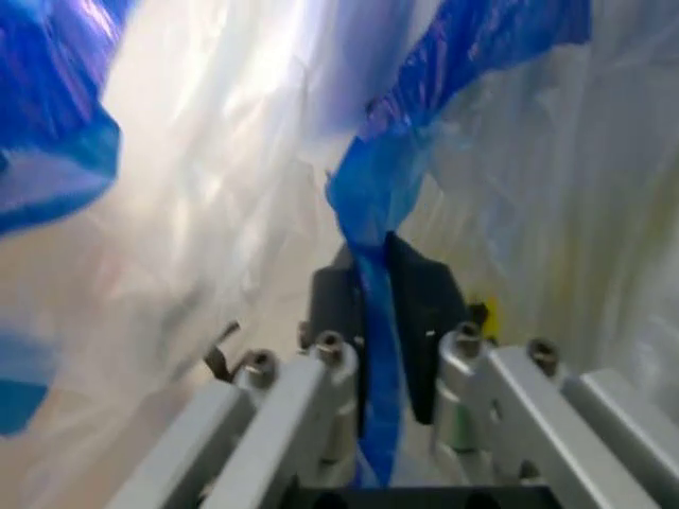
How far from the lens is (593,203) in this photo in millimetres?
167

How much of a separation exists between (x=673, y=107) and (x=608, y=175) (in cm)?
2.9

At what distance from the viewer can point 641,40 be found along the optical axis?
0.483 ft

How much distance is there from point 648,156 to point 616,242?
0.104 feet

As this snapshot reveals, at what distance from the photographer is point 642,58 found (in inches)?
5.84

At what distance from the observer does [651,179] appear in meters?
0.155

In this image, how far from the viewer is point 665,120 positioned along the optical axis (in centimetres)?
14.8

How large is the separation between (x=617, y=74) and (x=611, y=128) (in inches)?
0.70

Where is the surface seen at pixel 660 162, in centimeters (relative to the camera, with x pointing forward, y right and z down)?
(15.2, 14.5, -3.2)

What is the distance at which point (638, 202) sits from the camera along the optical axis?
160 mm

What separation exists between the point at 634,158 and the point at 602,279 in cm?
4.6

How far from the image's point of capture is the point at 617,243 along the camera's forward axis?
167 mm

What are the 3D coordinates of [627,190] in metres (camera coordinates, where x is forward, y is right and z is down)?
(0.161, 0.138, -0.024)

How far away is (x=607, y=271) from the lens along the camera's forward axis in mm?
171

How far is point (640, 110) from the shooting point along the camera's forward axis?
152mm

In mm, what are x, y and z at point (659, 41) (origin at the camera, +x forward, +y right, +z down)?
(144, 136, -68)
